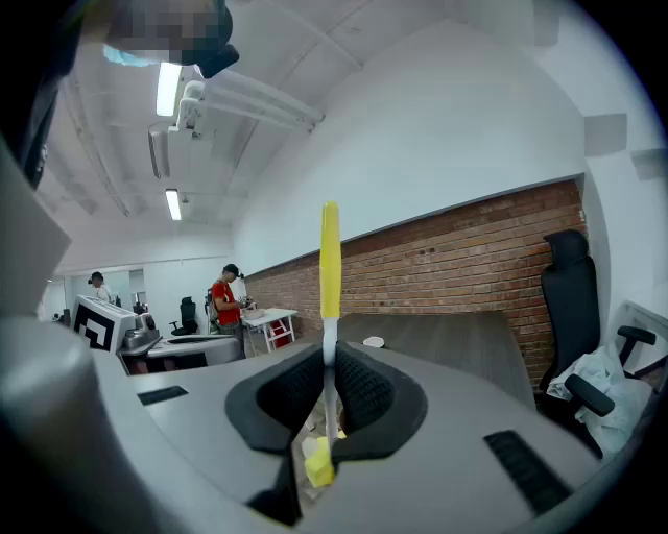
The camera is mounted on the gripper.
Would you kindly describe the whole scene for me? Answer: This is a wide, fisheye view of a bright indoor workspace with white walls, a strip of exposed brick and ceiling lights. In the foreground, dark gripper fingers hold a slim upright item with a yellow upper part, and a black office chair with a pale plastic bag on it is to the right. In the background, a person in a red top stands near a white table, with another person further to the left.
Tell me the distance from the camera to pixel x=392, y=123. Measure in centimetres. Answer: 86.6 cm
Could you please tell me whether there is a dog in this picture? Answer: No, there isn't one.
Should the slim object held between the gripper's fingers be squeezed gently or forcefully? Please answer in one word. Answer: Gently
